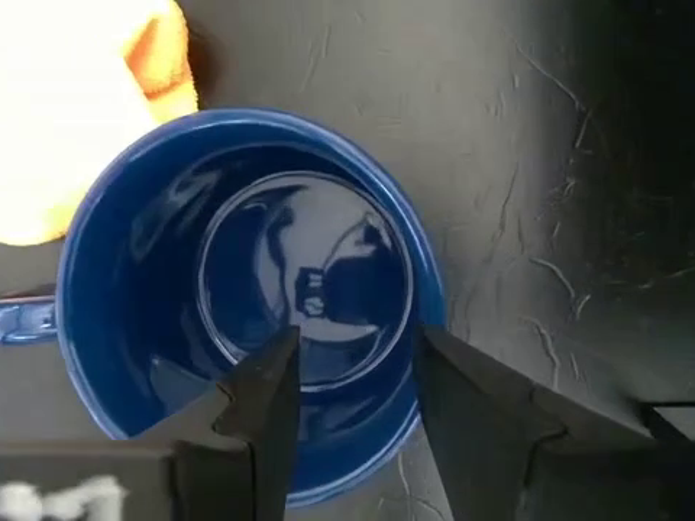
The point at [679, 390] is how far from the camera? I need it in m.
It's roughly 0.189 m from the lens.
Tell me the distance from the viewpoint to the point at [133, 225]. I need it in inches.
I'd say 5.6 in.
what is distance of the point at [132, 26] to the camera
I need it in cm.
I'd estimate 17.2 cm.
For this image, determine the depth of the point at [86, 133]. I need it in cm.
About 16.6 cm from the camera.
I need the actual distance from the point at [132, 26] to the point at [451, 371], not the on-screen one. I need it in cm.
I'd say 17.2 cm.
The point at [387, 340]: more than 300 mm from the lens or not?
nope
